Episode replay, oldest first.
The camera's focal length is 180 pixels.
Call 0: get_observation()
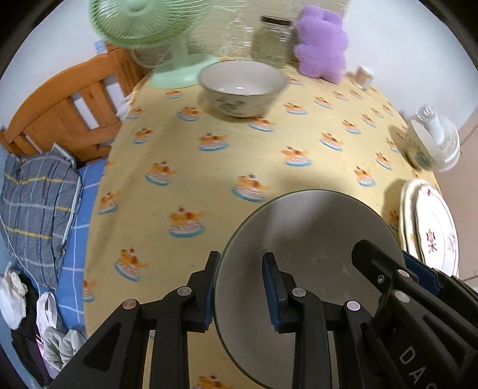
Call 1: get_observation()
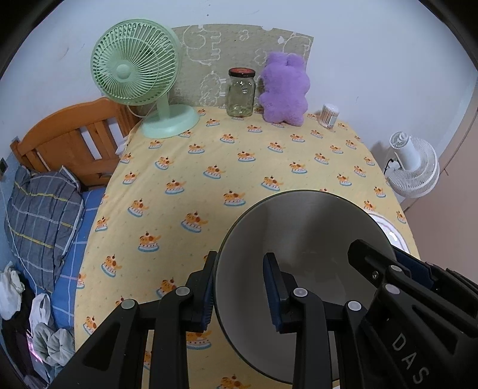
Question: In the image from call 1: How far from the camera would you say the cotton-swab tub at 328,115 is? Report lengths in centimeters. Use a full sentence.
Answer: The distance from the camera to the cotton-swab tub at 328,115 comes out to 46.6 centimetres.

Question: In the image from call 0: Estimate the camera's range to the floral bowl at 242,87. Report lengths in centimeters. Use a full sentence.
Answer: The scene depth at the floral bowl at 242,87 is 25.0 centimetres.

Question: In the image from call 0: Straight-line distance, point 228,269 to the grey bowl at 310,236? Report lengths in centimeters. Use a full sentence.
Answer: Between point 228,269 and the grey bowl at 310,236, the distance is 6.3 centimetres.

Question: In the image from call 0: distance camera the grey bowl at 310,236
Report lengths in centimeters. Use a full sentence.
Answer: From the look of it, the grey bowl at 310,236 is 12.1 centimetres from the camera.

